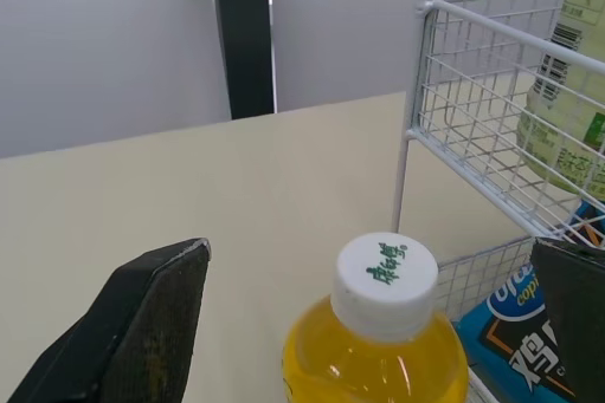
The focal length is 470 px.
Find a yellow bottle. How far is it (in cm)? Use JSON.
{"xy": [374, 397], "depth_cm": 13.7}
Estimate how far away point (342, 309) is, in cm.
13.1
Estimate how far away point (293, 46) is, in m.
0.69
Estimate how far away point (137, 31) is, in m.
0.59
